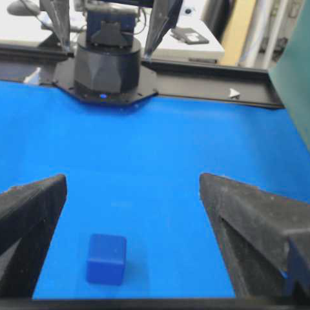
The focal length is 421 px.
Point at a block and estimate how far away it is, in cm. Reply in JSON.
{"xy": [106, 259], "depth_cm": 43.0}
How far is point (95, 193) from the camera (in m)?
0.570
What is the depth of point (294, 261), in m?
0.083
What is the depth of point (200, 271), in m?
0.488
